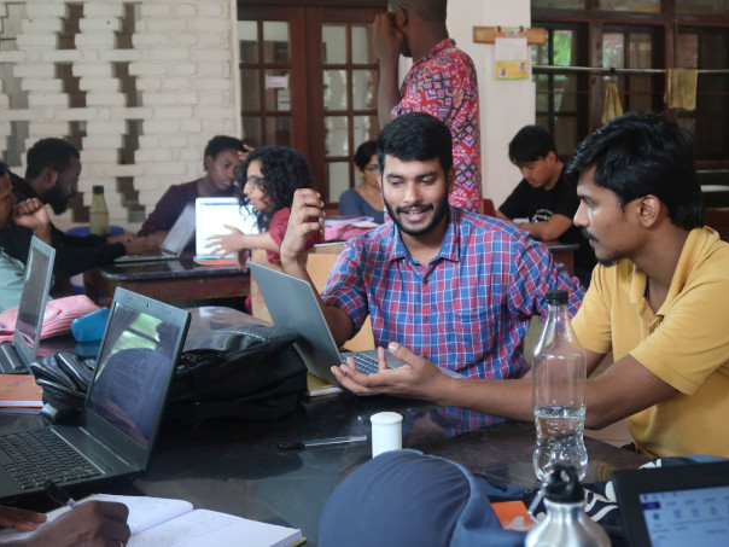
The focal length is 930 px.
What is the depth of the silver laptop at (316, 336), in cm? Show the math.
Edge pixels: (258, 264), (368, 374)
Real size ≈ 33.4 cm
Size in the image = sqrt((368 - 258)^2 + (374 - 264)^2) = 156 px
Depth = focal length * real size / size in the image = 930 * 33.4 / 156 = 199.1 cm
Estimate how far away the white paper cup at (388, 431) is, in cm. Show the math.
Edge pixels: (386, 411), (386, 452)
Real size ≈ 6.4 cm
Size in the image = 452 - 411 = 41 px
Depth = focal length * real size / size in the image = 930 * 6.4 / 41 = 145.2 cm
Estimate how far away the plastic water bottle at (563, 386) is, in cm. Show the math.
Edge pixels: (557, 289), (561, 464)
Real size ≈ 30.5 cm
Size in the image = sqrt((561 - 557)^2 + (464 - 289)^2) = 175 px
Depth = focal length * real size / size in the image = 930 * 30.5 / 175 = 162.1 cm
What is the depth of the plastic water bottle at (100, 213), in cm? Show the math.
Edge pixels: (99, 184), (99, 235)
Real size ≈ 28.3 cm
Size in the image = 235 - 184 = 51 px
Depth = focal length * real size / size in the image = 930 * 28.3 / 51 = 516.1 cm
